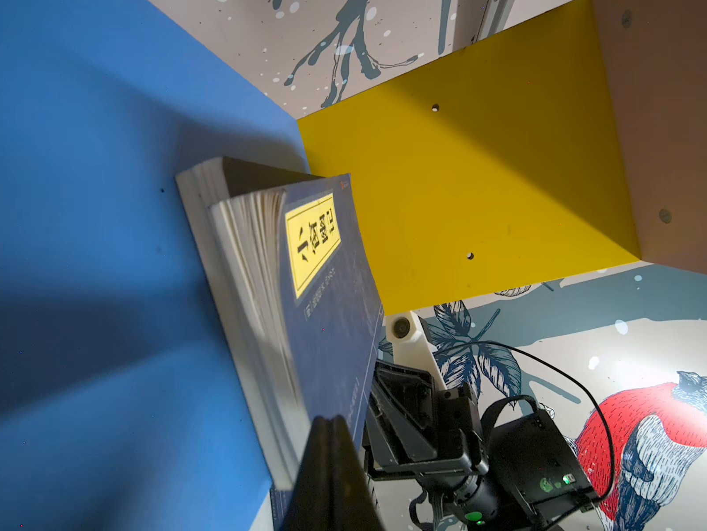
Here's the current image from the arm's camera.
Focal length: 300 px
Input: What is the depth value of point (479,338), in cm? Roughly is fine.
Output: It's about 64 centimeters away.
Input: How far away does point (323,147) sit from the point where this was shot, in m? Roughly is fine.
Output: That's 0.29 meters.
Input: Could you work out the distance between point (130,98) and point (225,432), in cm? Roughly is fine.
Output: Roughly 12 centimeters in a straight line.
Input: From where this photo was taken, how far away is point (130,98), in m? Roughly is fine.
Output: That's 0.10 meters.
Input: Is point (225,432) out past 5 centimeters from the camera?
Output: yes
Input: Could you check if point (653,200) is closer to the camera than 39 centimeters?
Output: yes
